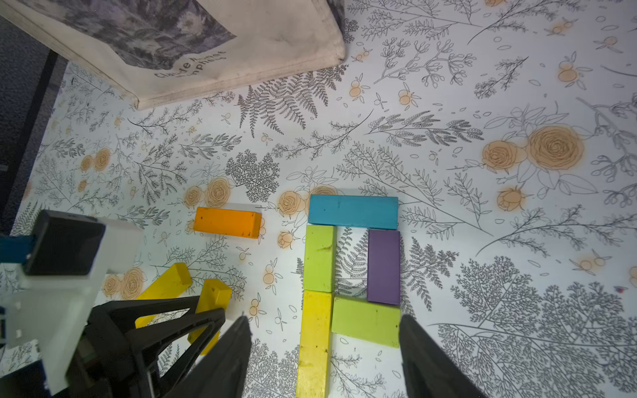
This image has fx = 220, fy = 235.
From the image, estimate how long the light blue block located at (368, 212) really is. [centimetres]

8.8

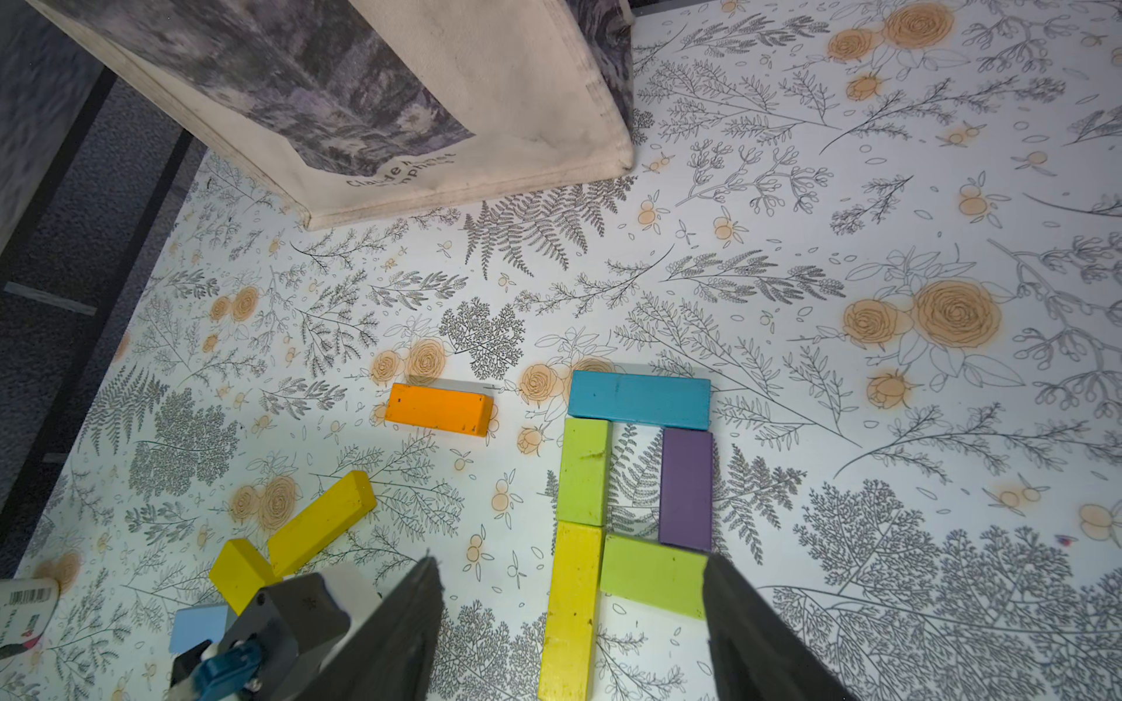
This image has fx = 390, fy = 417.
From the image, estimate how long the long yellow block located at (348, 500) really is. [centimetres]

9.5

